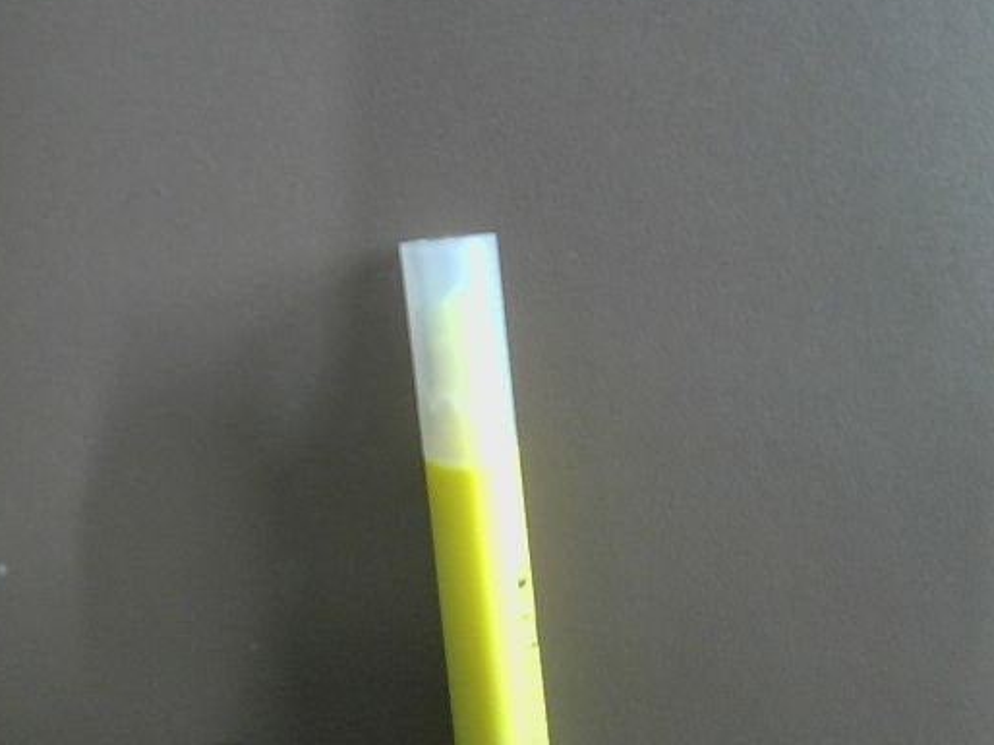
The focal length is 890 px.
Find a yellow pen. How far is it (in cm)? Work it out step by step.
Position in the image: (453, 291)
Edges: (431, 497), (521, 487)
Size in pixels = √((521 - 431)² + (497 - 487)²) = 91 px
Real size ≈ 1.5 cm
Depth = focal length × real size / size in pixels = 890 × 1.5 / 91 = 14.7 cm
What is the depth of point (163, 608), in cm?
15.5
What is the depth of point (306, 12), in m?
0.148
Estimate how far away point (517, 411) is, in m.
0.154
